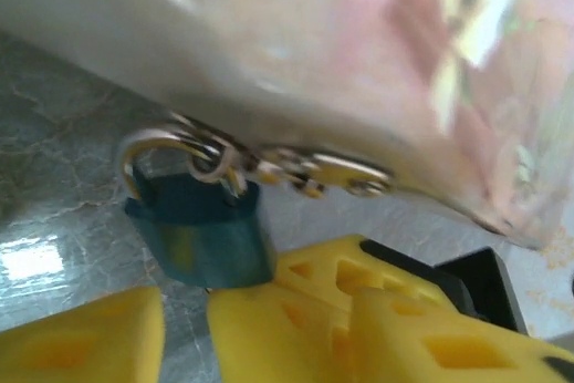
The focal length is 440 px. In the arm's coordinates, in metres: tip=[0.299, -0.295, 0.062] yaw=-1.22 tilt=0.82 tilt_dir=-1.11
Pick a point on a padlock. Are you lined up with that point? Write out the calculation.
Padlock: at (208, 240)
Going straight down, the gripper lands at: (256, 308)
Error right in the picture ≈ -0.006 m
Error up in the picture ≈ 0.017 m
Picture right, in the arm's axes = (cos(yaw), sin(yaw)) = (cos(-1.22), sin(-1.22)) = (0.344, -0.939)
Picture up, in the arm's axes = (-sin(yaw), cos(yaw)) = (0.939, 0.344)
Move = error right · picture right + error up · picture up = -0.006 · (0.344, -0.939) + 0.017 · (0.939, 0.344) = (0.014, 0.011) m
Goal = tip + move = (0.299, -0.295) + (0.014, 0.011) = (0.313, -0.284) m
Length of the move = √(0.014² + 0.011²) = 0.018 m
Lined up (within 0.02 m)? 0.018 < 0.02, so yes
